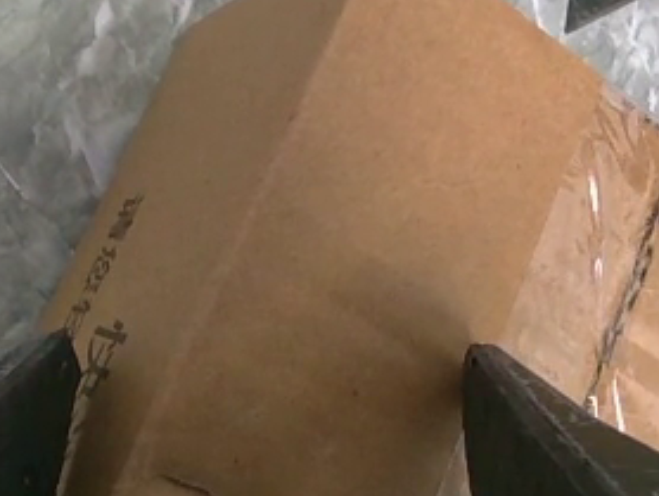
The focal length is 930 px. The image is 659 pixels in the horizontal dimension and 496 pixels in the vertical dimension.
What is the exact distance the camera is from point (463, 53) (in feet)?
0.485

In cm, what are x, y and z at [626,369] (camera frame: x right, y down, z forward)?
(5.2, 2.1, 16.4)

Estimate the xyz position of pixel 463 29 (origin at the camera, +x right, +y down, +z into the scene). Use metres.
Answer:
(0.021, -0.035, 0.148)

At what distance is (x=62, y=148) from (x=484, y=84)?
10.7cm

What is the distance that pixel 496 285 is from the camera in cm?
15.1

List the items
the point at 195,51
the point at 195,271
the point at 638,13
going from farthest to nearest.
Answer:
the point at 638,13 > the point at 195,51 > the point at 195,271

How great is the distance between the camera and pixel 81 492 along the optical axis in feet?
0.433

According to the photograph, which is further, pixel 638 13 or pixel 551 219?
pixel 638 13

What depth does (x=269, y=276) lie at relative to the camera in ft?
0.437

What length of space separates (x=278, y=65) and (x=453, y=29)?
0.094 feet

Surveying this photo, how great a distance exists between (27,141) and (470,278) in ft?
0.372

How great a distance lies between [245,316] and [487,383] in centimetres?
3.5

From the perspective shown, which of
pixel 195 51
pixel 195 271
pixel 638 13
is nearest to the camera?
pixel 195 271

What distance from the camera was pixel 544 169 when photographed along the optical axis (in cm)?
15.5

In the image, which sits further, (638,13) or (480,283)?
(638,13)

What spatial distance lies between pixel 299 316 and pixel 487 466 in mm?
34

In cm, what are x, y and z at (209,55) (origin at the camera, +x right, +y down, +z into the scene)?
(-2.5, -3.9, 19.0)

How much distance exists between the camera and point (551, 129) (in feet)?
0.512

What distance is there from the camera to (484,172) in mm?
150

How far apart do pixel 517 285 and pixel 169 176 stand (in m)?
0.066

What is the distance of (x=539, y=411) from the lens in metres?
0.110

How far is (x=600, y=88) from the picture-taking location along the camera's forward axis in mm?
161
